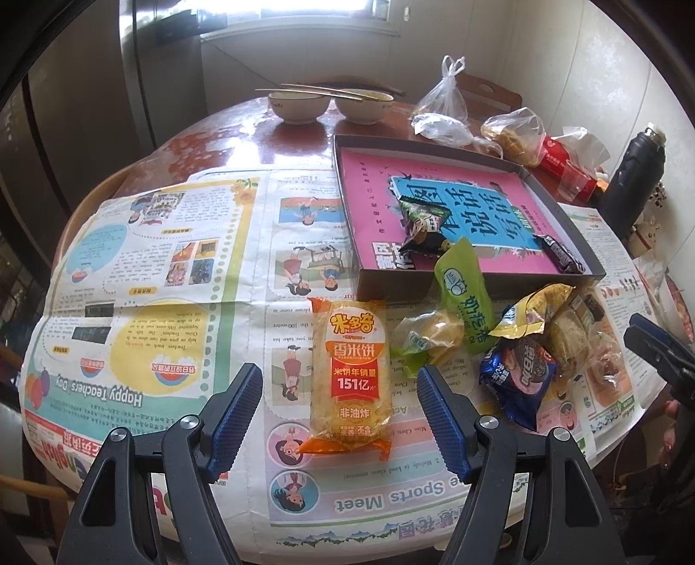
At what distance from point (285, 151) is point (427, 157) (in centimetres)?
20.7

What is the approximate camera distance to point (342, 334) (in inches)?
6.22

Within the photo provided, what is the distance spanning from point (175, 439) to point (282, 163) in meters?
0.349

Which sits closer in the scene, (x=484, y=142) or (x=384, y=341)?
(x=384, y=341)

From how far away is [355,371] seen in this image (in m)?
0.146

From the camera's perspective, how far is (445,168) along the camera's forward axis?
0.331 metres

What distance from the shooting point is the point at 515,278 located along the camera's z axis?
0.184 metres

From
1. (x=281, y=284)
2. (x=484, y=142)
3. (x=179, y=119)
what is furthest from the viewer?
(x=179, y=119)

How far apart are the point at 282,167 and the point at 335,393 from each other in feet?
0.972

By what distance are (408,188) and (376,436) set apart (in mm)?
262

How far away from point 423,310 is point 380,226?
0.101m

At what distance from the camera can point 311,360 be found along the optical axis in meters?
0.173

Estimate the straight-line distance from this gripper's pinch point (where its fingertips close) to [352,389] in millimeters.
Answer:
18

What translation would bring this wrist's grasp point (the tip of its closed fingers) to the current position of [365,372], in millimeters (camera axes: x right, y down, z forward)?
(13, 7, 16)

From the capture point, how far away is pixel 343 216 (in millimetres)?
263

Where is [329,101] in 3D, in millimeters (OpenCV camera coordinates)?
(-24, -359, 399)

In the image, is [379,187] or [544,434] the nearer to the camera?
[544,434]

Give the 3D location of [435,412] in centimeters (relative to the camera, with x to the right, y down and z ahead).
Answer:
(3.5, 4.3, 9.1)

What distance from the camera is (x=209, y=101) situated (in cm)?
93.5

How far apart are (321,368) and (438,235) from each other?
0.138m

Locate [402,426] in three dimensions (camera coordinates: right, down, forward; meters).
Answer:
(0.037, 0.080, 0.152)

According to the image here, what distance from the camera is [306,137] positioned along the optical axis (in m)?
0.386

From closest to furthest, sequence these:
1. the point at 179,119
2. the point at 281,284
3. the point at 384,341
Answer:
the point at 384,341 < the point at 281,284 < the point at 179,119

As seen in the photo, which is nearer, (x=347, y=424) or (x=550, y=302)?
(x=347, y=424)

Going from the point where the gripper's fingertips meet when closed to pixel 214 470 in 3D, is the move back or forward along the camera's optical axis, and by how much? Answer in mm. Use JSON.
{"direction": "back", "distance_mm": 72}

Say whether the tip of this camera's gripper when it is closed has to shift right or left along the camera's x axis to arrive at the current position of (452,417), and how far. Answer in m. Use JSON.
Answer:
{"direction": "right", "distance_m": 0.037}

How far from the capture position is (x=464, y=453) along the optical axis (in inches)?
2.54
